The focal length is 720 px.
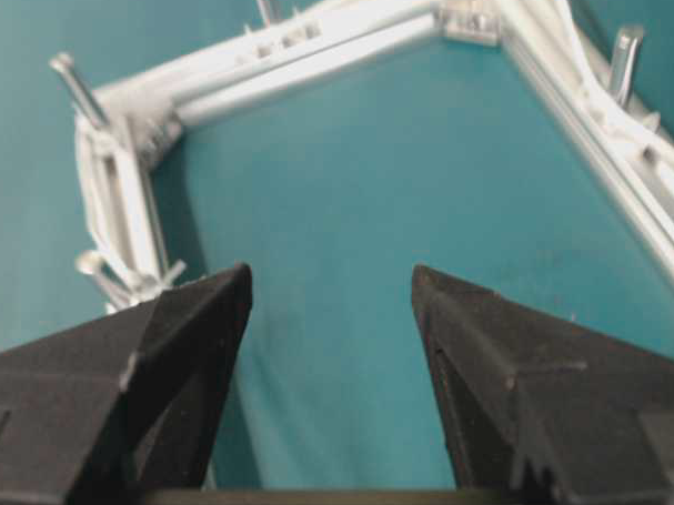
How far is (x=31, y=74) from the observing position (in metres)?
0.52

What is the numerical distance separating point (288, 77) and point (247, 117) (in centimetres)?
3.7

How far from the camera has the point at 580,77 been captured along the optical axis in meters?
0.39

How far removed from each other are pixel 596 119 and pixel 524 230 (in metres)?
0.07

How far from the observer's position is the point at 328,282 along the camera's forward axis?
1.248ft

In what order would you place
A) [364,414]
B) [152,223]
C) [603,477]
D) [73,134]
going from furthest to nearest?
[73,134] → [152,223] → [364,414] → [603,477]

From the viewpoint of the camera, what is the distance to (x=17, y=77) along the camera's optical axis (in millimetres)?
522

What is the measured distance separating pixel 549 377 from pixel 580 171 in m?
0.34

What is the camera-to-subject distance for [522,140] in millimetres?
413

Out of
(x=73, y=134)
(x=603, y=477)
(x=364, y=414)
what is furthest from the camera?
(x=73, y=134)

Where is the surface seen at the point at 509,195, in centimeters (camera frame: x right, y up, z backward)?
(9.4, 3.1, -39.3)

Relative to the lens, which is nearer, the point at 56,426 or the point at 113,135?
the point at 56,426

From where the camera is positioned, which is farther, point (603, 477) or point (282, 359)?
point (282, 359)

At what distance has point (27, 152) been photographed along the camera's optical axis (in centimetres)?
47.6

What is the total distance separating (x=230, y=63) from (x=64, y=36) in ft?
0.54

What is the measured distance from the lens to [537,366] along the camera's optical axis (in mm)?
85

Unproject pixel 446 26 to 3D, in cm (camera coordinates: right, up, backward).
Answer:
(7.1, 14.6, -46.5)

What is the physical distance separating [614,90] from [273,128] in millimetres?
199

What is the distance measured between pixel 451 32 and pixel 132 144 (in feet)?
0.70

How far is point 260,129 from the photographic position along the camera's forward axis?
45.2cm

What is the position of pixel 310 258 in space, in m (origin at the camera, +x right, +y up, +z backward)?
(-0.014, -0.003, -0.391)

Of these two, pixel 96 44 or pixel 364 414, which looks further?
pixel 96 44

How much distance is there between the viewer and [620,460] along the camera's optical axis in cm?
7.0
